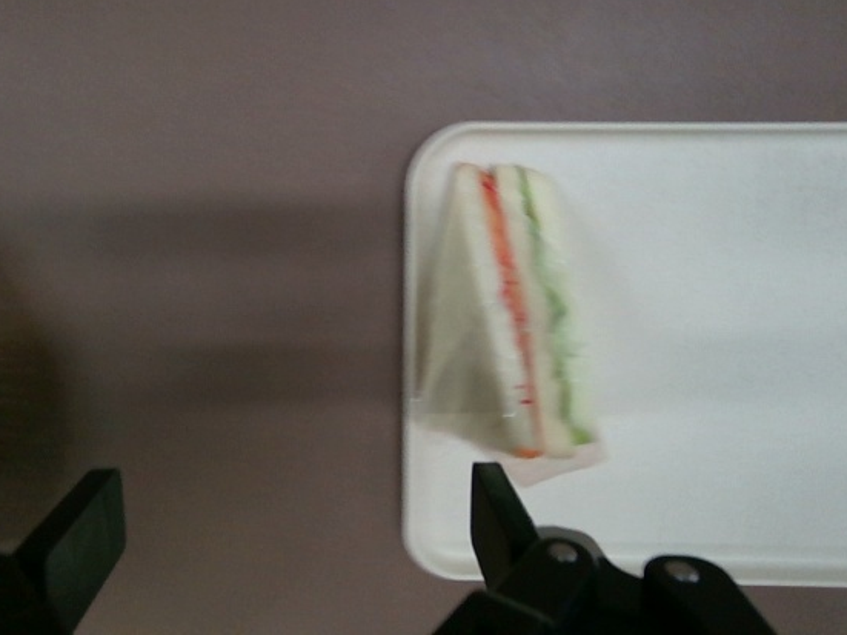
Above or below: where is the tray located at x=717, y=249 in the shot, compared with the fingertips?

above

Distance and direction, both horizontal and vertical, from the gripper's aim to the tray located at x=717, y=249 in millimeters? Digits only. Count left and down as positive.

[-196, -39]

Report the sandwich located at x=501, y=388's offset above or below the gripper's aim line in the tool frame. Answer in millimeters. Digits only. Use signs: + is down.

40

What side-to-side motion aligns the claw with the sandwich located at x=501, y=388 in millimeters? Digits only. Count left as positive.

-82

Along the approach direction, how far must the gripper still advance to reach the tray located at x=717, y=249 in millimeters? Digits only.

164

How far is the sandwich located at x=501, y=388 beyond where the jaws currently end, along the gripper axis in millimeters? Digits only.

165

